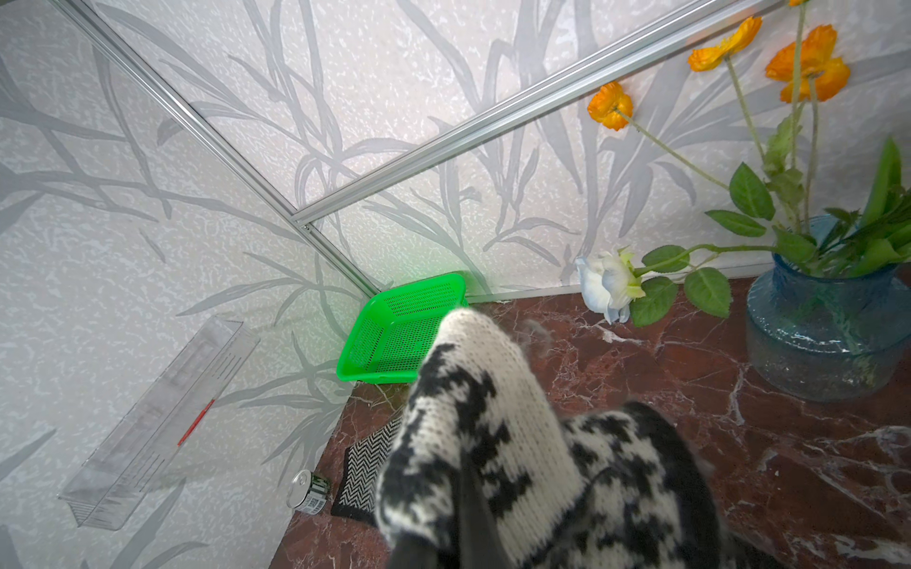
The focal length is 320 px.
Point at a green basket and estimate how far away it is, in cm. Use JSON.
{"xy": [394, 334], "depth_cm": 95.4}
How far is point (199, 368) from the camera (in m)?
0.695
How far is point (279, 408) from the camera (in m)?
0.815
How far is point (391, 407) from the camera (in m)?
0.794
